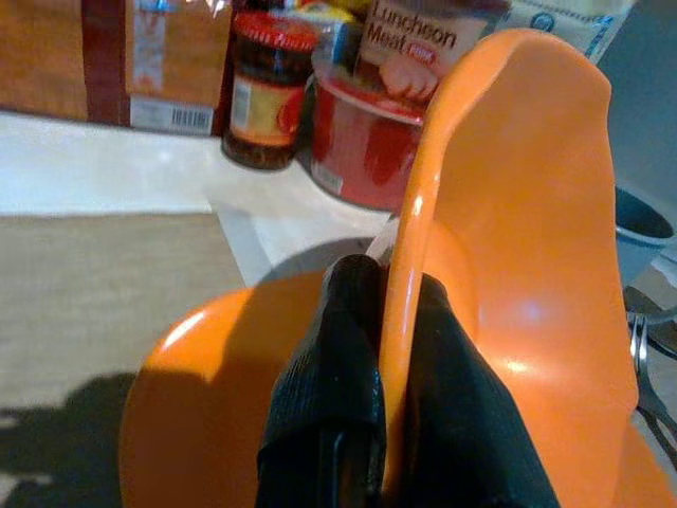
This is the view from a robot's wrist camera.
Q1. Estimate the camera's range to the spot at (68,402). Use mm.
A1. ~162 millimeters.

Q2. Estimate the camera's range to the spot at (322,134). Use mm.
A2. ~328 millimeters.

Q3. Depth order question: does the spot at (101,303) come after the spot at (66,372) going away from the camera?
A3. Yes.

Q4. Checking: how far is the spot at (245,42) from my camera right now in mm?
A4. ~294 millimeters.

Q5. If you measured from the camera, would the spot at (212,114) or the spot at (132,224) be closer?
A5. The spot at (132,224).

